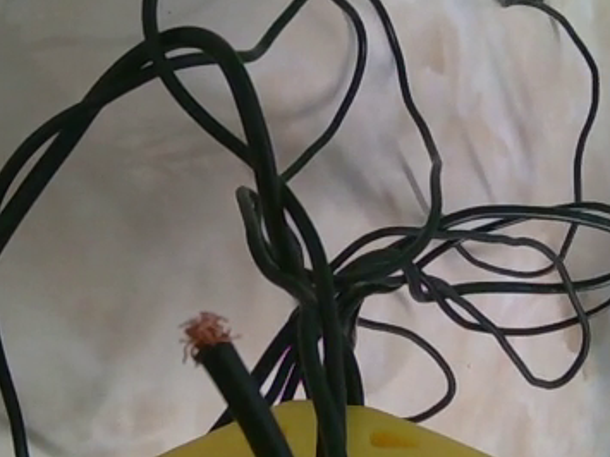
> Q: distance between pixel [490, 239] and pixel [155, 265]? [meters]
0.105 m
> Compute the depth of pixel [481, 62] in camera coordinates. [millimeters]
174 mm
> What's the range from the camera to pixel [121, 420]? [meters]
0.127 m
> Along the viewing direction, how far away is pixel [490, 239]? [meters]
0.191 m
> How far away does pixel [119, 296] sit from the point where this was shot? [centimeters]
12.0 cm
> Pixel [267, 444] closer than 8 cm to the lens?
yes
